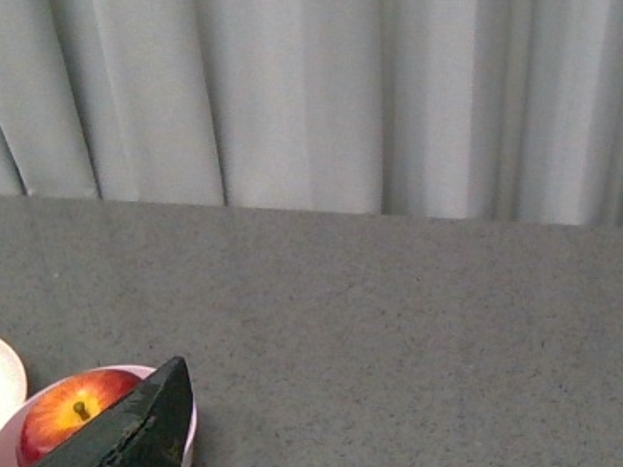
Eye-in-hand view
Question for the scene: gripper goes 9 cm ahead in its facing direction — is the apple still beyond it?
yep

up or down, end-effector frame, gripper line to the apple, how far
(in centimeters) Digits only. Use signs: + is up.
-21.7

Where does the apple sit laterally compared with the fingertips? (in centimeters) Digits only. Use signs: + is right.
-19.4

